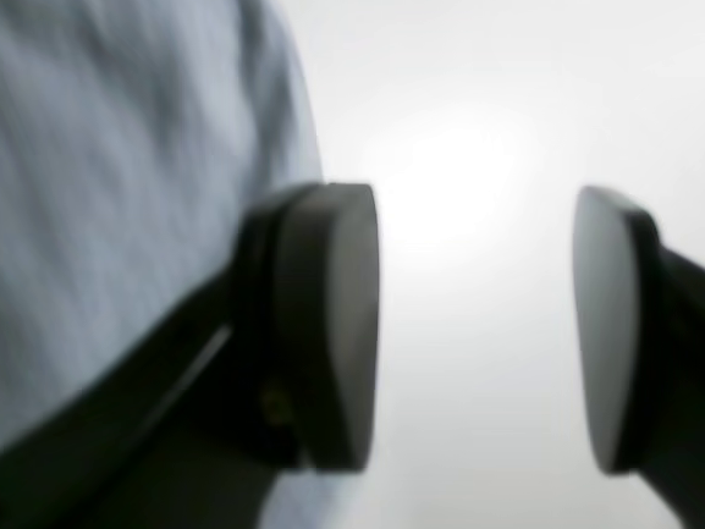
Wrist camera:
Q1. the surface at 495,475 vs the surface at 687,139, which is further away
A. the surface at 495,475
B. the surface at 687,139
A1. B

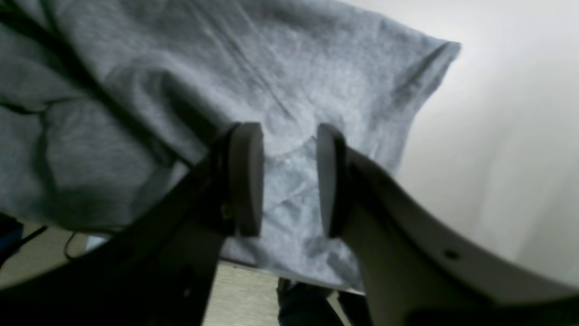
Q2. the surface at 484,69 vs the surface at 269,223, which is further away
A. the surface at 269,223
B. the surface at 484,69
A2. B

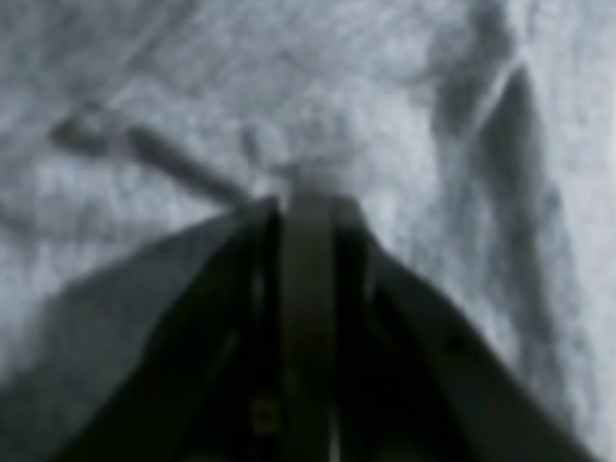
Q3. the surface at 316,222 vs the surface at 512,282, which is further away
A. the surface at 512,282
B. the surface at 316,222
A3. A

